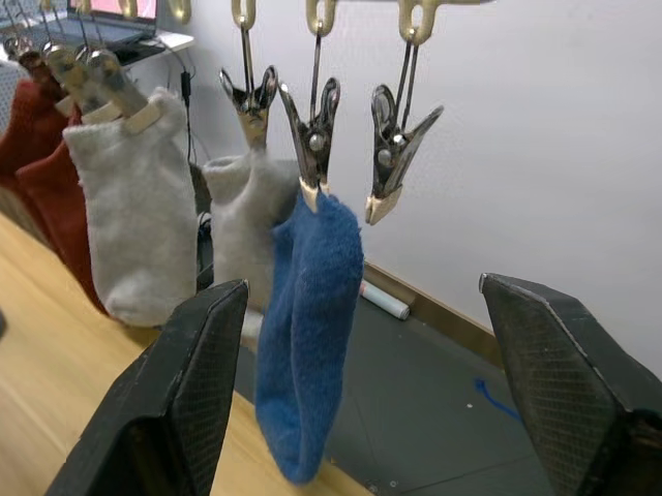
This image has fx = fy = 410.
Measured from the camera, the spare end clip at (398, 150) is 169 mm away.
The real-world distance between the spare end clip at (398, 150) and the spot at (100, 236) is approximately 212 mm.
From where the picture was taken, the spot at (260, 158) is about 226 mm away.
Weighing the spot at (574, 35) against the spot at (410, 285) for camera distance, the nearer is the spot at (574, 35).
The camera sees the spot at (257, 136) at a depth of 213 mm.
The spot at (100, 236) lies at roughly 271 mm from the camera.
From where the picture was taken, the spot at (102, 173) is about 256 mm away.
